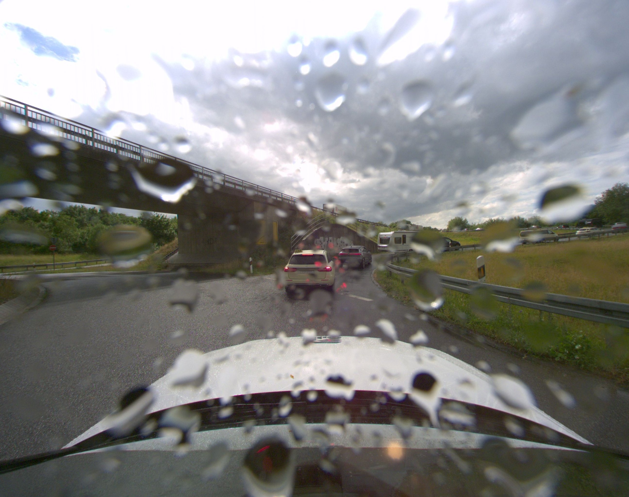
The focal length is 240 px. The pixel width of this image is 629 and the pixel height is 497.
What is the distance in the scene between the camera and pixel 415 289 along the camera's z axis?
7588 mm

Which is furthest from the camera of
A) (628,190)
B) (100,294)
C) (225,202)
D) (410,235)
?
(628,190)

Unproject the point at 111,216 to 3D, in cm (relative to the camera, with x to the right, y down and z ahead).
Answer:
(-6592, -949, 7472)

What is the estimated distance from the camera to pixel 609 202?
6322 centimetres

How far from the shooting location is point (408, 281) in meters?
9.79

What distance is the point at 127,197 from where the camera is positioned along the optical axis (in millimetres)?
16329

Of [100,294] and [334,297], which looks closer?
[334,297]

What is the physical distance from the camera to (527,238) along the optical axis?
31980 mm

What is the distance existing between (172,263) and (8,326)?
2299 cm

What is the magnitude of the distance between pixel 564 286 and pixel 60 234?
7152cm

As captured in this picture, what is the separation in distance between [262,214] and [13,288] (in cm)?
1758

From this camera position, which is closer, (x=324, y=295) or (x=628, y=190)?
(x=324, y=295)

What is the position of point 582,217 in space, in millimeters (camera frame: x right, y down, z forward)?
(76815, -8647, 68663)

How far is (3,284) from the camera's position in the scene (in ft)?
25.7

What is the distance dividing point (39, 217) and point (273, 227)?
81277 mm

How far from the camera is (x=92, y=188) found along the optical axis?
1354 cm

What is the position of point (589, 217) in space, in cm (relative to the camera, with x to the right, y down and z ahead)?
(7831, -844, 6824)

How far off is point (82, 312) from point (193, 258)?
21230mm

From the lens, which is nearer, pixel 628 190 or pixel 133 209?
pixel 133 209

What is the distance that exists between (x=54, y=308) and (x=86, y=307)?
2.90ft

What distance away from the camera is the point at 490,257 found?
66.4 feet

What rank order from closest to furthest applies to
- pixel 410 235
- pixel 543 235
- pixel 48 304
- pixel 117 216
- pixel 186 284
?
pixel 48 304
pixel 186 284
pixel 410 235
pixel 543 235
pixel 117 216

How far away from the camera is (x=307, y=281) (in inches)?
302
